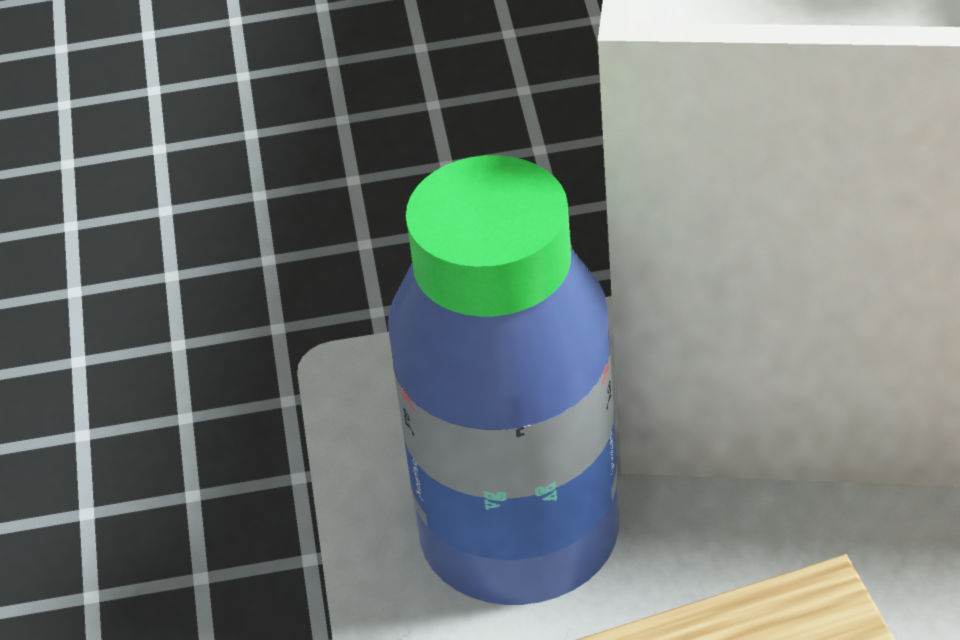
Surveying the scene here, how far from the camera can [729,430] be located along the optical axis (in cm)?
50.9

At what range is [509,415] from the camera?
459mm

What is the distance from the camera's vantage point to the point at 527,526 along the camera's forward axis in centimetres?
48.2

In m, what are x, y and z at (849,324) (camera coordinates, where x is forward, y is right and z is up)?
(0.482, 0.073, -0.001)

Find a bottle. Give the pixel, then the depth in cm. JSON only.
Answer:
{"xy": [504, 385], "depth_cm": 45.4}

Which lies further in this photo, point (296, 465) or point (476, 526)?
point (296, 465)

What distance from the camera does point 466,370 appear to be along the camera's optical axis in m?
0.454

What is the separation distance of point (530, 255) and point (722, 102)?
0.045m

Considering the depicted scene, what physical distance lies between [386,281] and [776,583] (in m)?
0.169

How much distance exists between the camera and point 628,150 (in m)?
0.456

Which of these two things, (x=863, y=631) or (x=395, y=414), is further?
(x=395, y=414)

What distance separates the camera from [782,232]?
0.466m

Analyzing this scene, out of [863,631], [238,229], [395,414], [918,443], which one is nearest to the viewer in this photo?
[863,631]

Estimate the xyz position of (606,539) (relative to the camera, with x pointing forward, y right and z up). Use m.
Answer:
(0.502, 0.026, -0.045)

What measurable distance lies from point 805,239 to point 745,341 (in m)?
0.031

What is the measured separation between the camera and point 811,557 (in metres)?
0.503

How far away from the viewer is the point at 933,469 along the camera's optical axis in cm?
51.0

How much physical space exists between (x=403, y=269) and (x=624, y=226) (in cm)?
11.4
